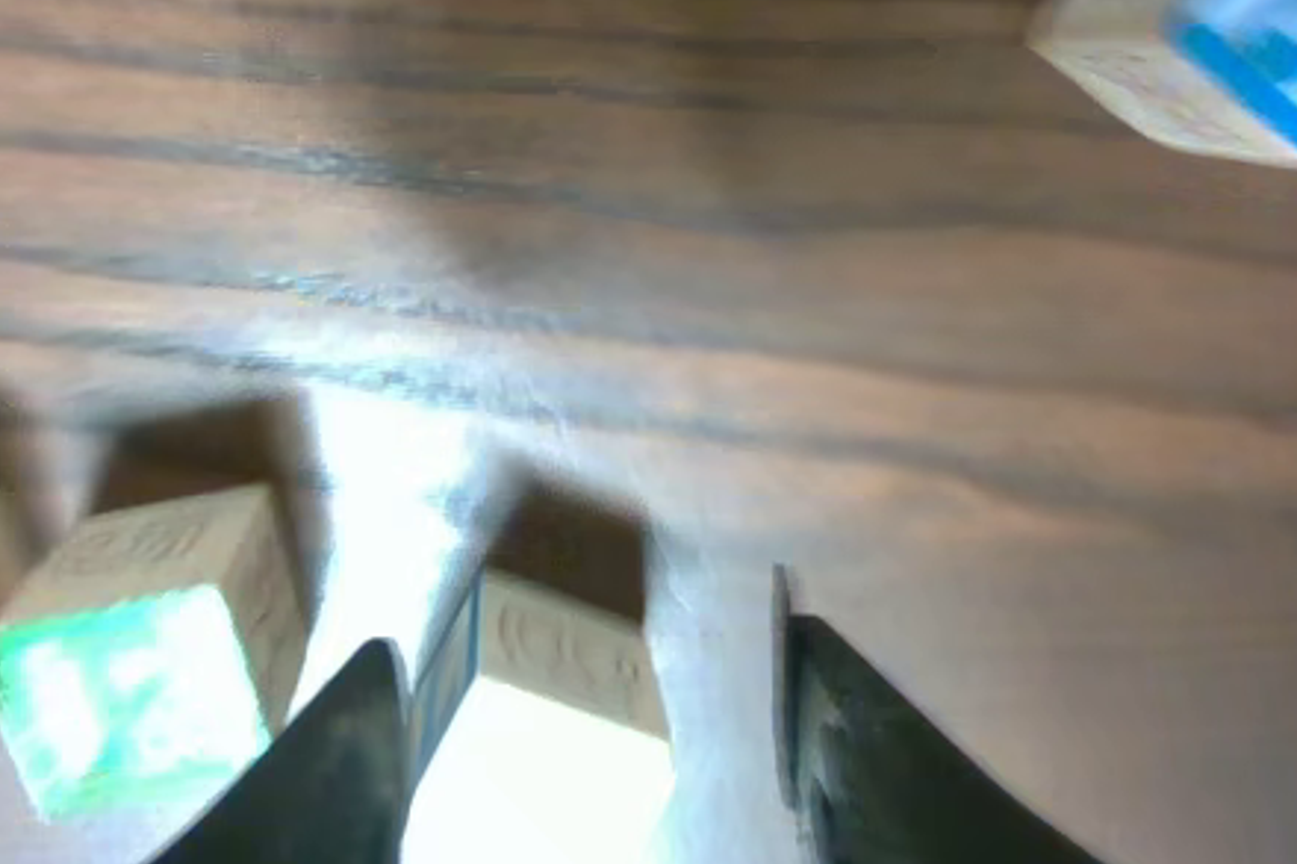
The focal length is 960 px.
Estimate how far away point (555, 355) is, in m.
0.144
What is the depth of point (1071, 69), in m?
0.133
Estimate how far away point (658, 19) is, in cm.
13.0
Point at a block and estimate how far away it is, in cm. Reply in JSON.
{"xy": [145, 641], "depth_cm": 12.0}
